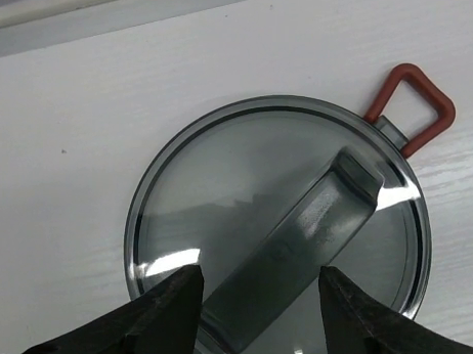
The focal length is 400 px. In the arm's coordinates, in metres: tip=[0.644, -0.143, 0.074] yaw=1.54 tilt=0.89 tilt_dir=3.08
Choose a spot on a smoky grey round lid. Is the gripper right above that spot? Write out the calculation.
Smoky grey round lid: pixel (277, 247)
Spot straight below the gripper: (259, 269)
Offset right in the image ≈ 0.008 m
Offset up in the image ≈ 0.008 m
Image right, in the arm's axes = (cos(yaw), sin(yaw)) = (cos(1.54), sin(1.54)) = (0.031, 1.000)
Image up, in the arm's axes = (-sin(yaw), cos(yaw)) = (-1.000, 0.031)
Move = offset right · image right + offset up · image up = 0.008 · (0.031, 1.000) + 0.008 · (-1.000, 0.031) = (-0.008, 0.008) m
New position = tip + move = (0.644, -0.143) + (-0.008, 0.008) = (0.636, -0.135) m
Length of the move = √((-0.008)² + 0.008²) = 0.011 m
Lined up (within 0.02 m)? 0.011 < 0.02, so yes
